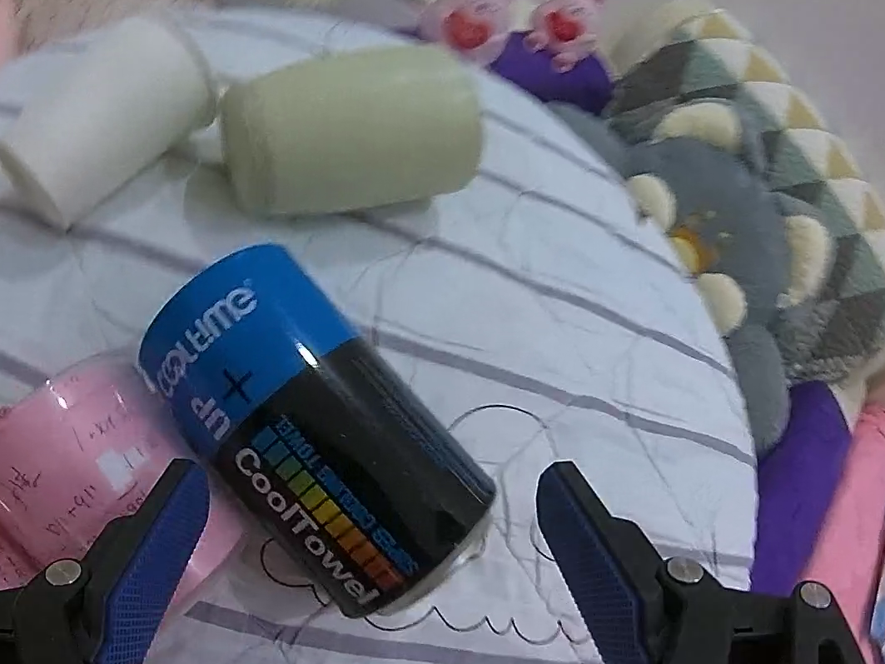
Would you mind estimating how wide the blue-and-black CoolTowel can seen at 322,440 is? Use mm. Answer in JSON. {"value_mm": 59}
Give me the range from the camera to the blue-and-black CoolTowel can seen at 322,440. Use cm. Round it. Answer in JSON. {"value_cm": 13}
